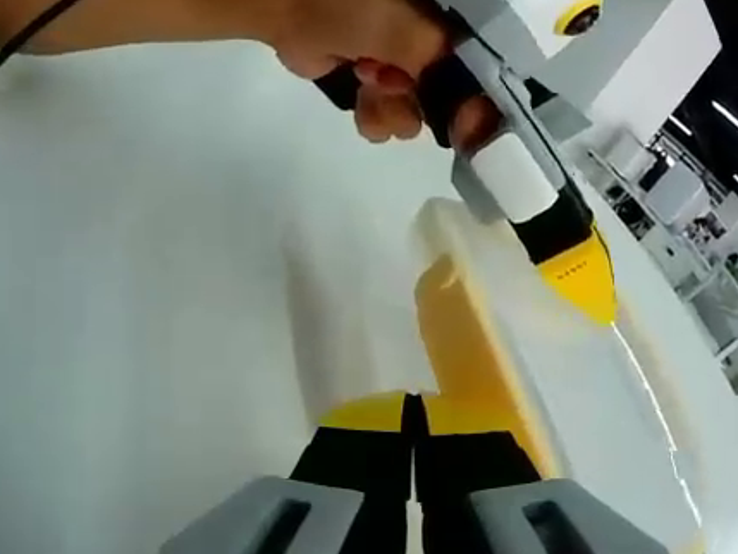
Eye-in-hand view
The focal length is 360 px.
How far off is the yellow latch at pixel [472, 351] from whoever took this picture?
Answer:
12 cm or so.
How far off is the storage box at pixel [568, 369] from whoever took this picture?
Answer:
26 cm or so.
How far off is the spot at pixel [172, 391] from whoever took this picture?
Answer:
13 cm or so.
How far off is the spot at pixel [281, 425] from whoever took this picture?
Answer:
14 cm or so.
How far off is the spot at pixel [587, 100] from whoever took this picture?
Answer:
218 cm or so.
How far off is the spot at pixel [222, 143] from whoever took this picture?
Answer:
24 cm or so.
